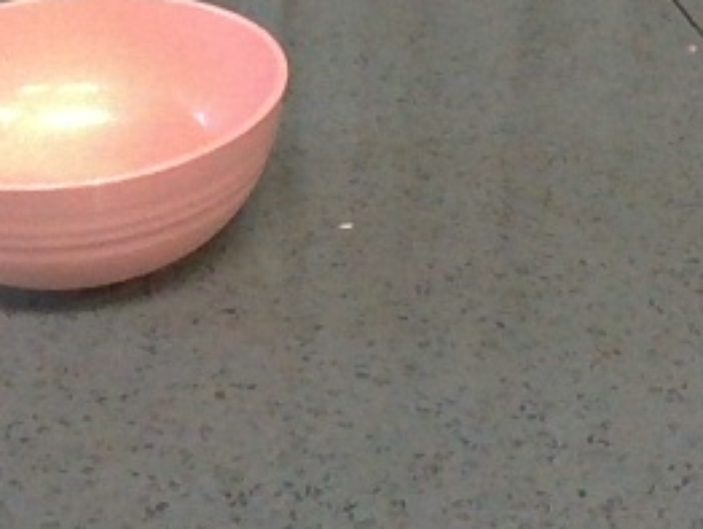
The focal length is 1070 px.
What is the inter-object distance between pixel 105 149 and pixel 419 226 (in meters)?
0.117

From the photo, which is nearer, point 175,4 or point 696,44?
point 175,4

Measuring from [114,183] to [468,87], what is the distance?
0.213 metres

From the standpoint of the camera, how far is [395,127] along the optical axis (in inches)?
16.43

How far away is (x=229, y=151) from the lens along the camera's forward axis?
294 mm

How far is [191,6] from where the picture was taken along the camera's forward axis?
36.4 cm

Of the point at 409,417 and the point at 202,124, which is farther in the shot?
the point at 202,124

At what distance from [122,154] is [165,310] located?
84 mm

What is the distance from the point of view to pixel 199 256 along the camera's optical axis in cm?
34.3

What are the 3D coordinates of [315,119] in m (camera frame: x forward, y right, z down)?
(0.421, -0.015, -0.058)

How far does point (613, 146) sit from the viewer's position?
0.409 meters

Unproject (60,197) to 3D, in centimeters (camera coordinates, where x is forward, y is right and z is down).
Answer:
(27.2, -7.5, -1.7)

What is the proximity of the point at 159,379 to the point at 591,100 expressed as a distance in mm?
232

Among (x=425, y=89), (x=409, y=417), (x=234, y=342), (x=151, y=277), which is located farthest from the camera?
(x=425, y=89)

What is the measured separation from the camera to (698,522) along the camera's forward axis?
26.1 centimetres

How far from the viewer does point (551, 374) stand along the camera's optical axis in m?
0.302

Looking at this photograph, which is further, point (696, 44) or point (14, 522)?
point (696, 44)

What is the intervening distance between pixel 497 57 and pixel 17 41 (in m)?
0.210

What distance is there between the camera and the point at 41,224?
0.912 feet

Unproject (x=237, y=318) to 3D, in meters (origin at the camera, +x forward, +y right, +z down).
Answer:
(0.318, -0.034, 0.016)

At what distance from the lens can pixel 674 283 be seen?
33.9 centimetres

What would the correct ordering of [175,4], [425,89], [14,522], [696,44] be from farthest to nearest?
1. [696,44]
2. [425,89]
3. [175,4]
4. [14,522]

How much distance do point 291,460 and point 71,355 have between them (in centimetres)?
7.5
